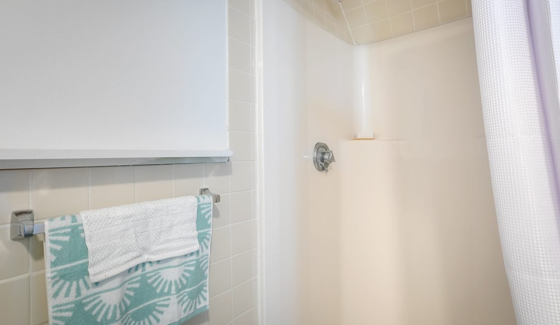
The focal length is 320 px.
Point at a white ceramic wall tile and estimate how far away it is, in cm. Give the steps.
Location: (59, 192)
Endpoints: (31, 201), (88, 182)
Size in the image = sqrt((88 - 31)^2 + (201 - 182)^2) = 60 px
Actual size ≈ 11.2 cm
Distance from the camera = focal length * actual size / size in the image = 320 * 11.2 / 60 = 59.7 cm
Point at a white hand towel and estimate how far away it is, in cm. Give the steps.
Location: (138, 234)
Endpoints: (88, 248), (195, 218)
Size in the image = sqrt((195 - 88)^2 + (248 - 218)^2) = 111 px
Actual size ≈ 22.4 cm
Distance from the camera = focal length * actual size / size in the image = 320 * 22.4 / 111 = 64.6 cm
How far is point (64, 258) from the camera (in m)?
0.56
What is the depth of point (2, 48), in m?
0.53
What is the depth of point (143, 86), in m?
0.70
